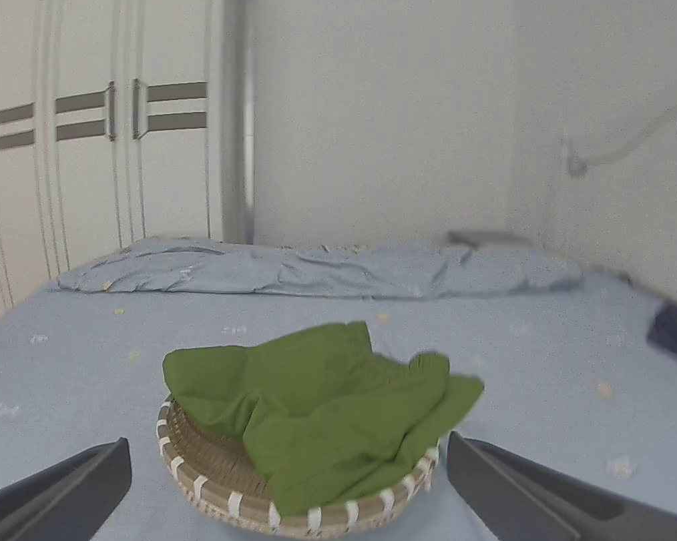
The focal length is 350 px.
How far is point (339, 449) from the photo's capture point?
242 mm

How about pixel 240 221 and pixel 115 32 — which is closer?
pixel 115 32

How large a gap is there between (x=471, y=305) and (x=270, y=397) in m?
0.695

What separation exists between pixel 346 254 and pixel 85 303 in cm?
79.8

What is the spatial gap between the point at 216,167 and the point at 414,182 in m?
1.110

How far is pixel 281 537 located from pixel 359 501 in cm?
10.8

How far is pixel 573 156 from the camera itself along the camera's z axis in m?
1.402

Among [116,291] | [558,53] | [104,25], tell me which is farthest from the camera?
[558,53]

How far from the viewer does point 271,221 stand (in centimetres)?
187.2

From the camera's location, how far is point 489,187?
1.988 m

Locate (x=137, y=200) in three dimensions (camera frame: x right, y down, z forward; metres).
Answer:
(-0.814, -0.293, 1.256)

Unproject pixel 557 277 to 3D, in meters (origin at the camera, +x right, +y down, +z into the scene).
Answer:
(0.694, 0.022, 1.018)

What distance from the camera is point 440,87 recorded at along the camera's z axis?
5.881 ft

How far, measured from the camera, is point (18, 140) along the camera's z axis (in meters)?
1.080

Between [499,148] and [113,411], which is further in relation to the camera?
[499,148]

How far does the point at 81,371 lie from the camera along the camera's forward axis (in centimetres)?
46.0

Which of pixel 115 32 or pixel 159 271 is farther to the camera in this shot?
pixel 115 32

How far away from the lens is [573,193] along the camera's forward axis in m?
1.415

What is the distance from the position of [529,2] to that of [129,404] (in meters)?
2.429

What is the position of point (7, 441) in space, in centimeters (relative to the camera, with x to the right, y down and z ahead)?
(-40.6, 21.9, 28.4)

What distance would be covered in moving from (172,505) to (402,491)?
22.0 cm

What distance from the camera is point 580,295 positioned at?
38.02 inches

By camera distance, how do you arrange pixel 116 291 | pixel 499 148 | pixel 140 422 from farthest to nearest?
pixel 499 148 > pixel 116 291 > pixel 140 422
